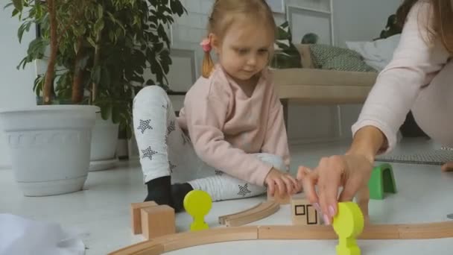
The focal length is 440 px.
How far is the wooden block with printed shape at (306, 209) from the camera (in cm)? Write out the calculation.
Opposite edges: (291, 215), (321, 215)
Physical size ≈ 4.5 cm
Apparent size = 321 - 291 = 30 px
Distance = focal length · physical size / apparent size = 440 · 4.5 / 30 = 66.0 cm
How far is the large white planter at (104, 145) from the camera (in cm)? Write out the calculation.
Opposite edges: (99, 113), (96, 171)
Physical size ≈ 23.0 cm
Apparent size = √((99 - 96)² + (171 - 113)²) = 58 px
Distance = focal length · physical size / apparent size = 440 · 23.0 / 58 = 174.5 cm
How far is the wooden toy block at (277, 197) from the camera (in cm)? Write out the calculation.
Opposite edges: (266, 196), (290, 200)
Physical size ≈ 4.9 cm
Apparent size = √((290 - 266)² + (200 - 196)²) = 24 px
Distance = focal length · physical size / apparent size = 440 · 4.9 / 24 = 89.8 cm
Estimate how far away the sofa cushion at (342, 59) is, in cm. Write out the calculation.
Opposite edges: (313, 63), (376, 70)
Physical size ≈ 35.0 cm
Apparent size = √((376 - 313)² + (70 - 63)²) = 63 px
Distance = focal length · physical size / apparent size = 440 · 35.0 / 63 = 244.4 cm
